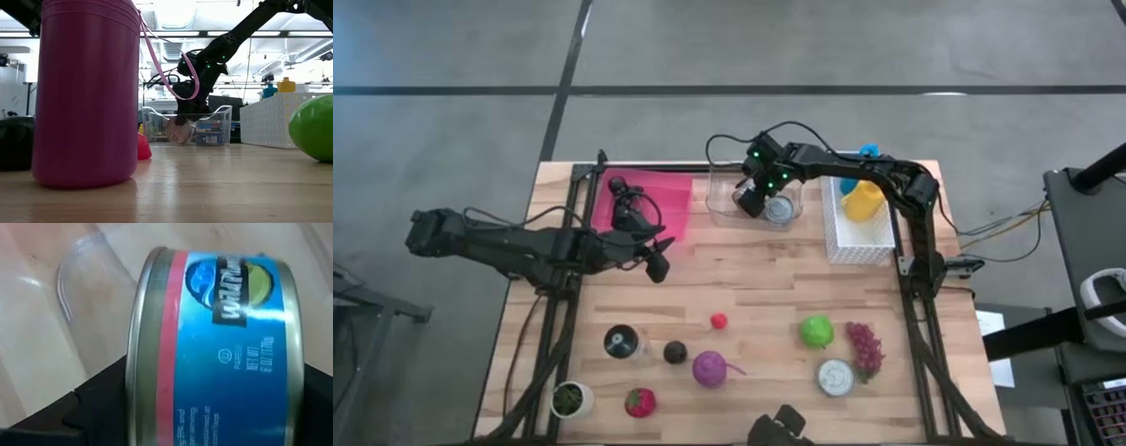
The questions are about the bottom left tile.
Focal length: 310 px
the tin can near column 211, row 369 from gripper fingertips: 3 cm
